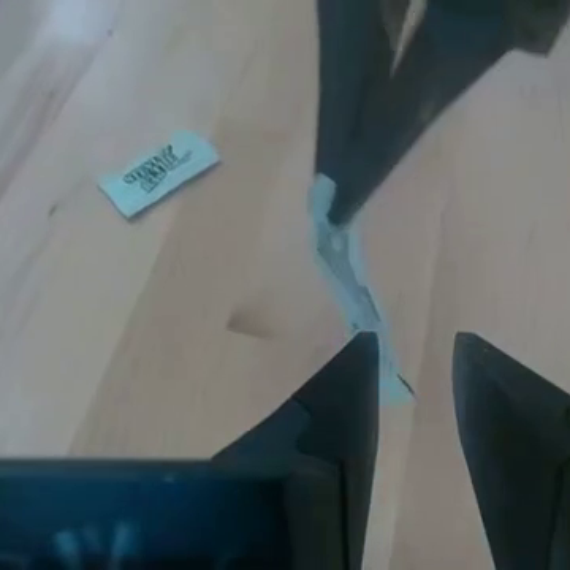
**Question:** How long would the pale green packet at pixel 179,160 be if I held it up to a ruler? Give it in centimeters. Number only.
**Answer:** 6

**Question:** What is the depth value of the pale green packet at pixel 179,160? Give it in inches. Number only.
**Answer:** 11

